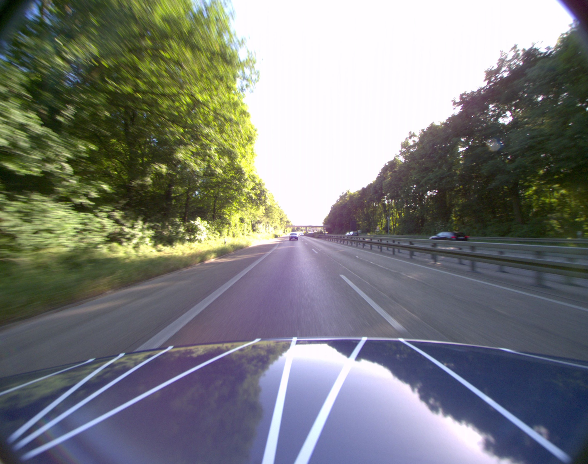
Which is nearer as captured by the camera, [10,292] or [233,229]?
[10,292]

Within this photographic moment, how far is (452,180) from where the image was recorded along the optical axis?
25.1 m

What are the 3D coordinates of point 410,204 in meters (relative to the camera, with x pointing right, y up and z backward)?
(22.57, 5.76, -40.34)

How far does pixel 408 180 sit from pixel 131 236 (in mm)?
41599

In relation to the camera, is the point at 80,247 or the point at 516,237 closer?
the point at 80,247

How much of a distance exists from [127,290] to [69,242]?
4229mm

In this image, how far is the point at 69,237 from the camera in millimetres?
8183

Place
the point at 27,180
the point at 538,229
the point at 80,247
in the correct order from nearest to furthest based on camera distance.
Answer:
1. the point at 27,180
2. the point at 80,247
3. the point at 538,229

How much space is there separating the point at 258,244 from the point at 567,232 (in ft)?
103

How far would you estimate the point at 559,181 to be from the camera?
1718 cm

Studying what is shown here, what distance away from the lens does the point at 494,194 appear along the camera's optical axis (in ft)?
84.6

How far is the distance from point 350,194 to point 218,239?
209ft

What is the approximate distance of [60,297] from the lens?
187 inches

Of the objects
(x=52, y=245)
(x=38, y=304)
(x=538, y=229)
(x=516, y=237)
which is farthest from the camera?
(x=516, y=237)

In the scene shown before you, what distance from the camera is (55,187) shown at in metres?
8.45

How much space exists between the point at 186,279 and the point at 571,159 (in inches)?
1019

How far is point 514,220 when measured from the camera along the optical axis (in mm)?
25431

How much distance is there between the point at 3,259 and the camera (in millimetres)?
6355

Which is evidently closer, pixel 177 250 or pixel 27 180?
pixel 27 180

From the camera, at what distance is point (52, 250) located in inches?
301

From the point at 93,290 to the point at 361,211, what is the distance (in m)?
79.8

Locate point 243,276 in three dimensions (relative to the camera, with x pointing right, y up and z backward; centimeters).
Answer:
(-200, -166, -802)

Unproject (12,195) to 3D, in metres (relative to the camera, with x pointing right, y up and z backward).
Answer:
(-11.12, 1.53, -8.12)
